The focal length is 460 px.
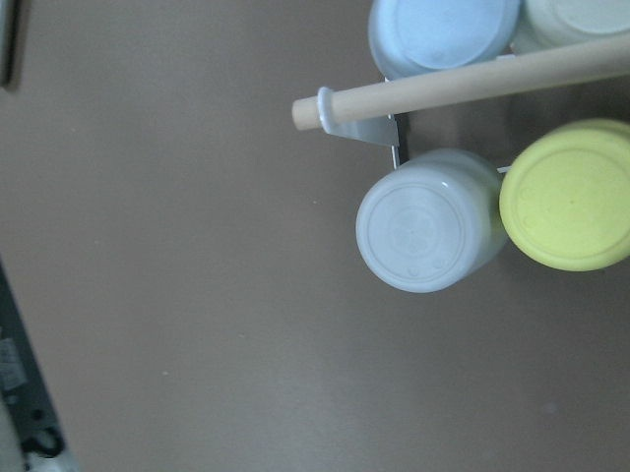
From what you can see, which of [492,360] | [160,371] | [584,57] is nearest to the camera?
[584,57]

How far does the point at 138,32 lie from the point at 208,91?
96 mm

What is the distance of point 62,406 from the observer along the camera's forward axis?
0.558 meters

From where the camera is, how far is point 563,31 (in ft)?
0.576

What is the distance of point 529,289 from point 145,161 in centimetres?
36.3

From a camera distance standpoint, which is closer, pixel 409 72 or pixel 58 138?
pixel 409 72

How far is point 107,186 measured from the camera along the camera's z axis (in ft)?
1.559

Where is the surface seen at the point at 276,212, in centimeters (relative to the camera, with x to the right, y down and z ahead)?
(-3.5, -2.3, 40.7)

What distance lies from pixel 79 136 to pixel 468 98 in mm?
434

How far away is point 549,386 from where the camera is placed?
0.342m

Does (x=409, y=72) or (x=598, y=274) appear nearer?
(x=409, y=72)

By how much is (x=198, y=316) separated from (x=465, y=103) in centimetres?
31.1

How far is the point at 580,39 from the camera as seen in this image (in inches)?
6.83

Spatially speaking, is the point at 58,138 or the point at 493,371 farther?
the point at 58,138

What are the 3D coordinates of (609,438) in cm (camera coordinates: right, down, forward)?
(21.4, 14.5, 33.1)

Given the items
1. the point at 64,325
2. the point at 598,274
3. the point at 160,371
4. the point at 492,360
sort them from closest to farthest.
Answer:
the point at 598,274 < the point at 492,360 < the point at 160,371 < the point at 64,325

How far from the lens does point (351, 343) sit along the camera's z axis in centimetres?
39.8

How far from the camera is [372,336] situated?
1.278ft

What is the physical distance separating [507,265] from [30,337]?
55.1 centimetres

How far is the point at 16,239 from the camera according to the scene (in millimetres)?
541

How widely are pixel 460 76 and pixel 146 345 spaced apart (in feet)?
1.415

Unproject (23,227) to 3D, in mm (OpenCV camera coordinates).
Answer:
(-342, -13, 534)

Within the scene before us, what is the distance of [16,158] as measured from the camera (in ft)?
1.706
